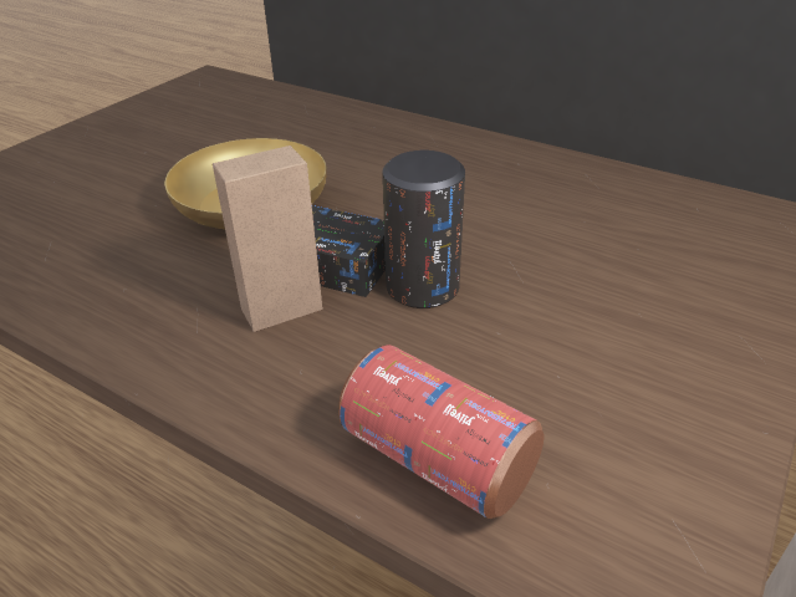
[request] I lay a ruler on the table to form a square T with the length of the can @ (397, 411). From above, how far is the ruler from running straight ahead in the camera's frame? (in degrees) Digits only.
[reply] 38
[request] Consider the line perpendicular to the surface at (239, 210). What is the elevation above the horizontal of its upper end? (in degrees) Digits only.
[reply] 0
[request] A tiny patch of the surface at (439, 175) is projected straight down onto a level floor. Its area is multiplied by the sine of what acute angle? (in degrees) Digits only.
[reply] 88
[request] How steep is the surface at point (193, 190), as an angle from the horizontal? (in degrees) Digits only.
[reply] 35
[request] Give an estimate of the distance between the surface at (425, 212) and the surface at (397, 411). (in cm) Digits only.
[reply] 17
